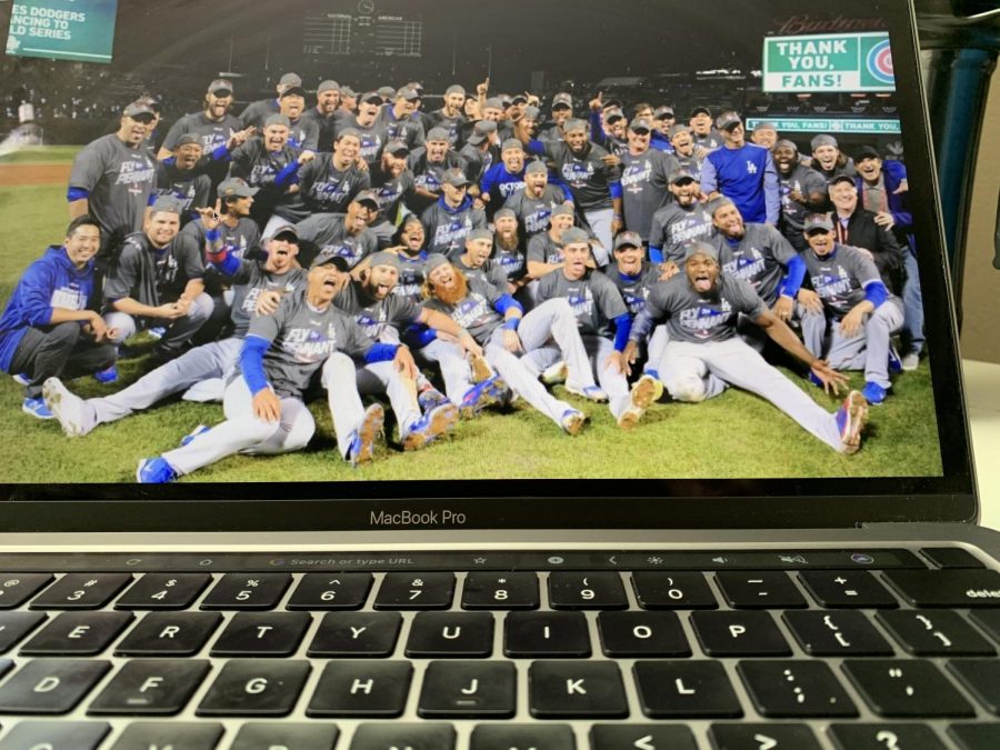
viewer distance to the keyboard key at (906, 688) ... 15.1cm
